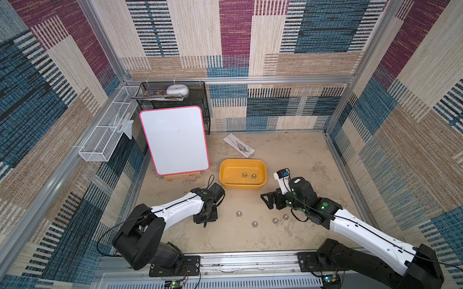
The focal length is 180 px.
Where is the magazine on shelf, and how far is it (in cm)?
(155, 95), 93.1 cm
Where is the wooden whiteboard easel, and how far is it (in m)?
(171, 178), 0.991 m
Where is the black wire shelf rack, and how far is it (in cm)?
(197, 88), 92.6 cm
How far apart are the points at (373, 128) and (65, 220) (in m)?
1.300
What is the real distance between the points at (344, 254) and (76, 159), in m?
0.961
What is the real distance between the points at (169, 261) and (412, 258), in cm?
66.5
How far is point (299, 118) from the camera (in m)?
1.191
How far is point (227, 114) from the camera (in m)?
1.157
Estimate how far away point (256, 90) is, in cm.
103.3
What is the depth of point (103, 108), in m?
0.792
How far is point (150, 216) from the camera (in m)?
0.474
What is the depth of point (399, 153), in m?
0.733
